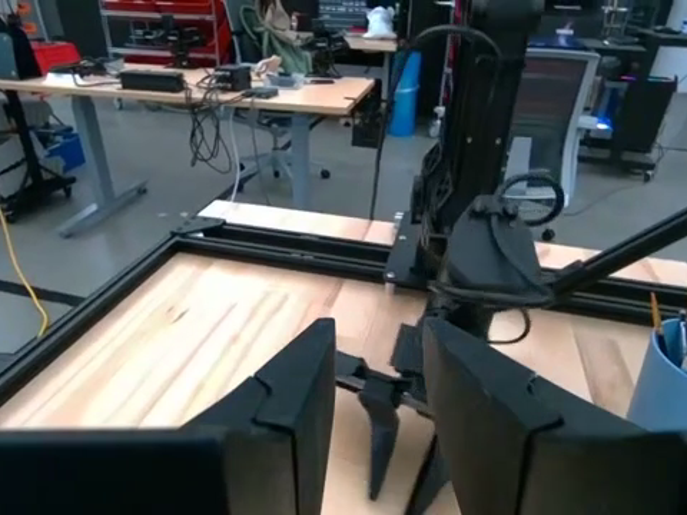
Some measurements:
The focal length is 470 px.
To be level with the blue cup seen at (676, 402), the gripper must still advance 16.3 centimeters.
Centering the claw on the blue cup seen at (676, 402) means moving it 21.7 centimeters right and 14.0 centimeters down.
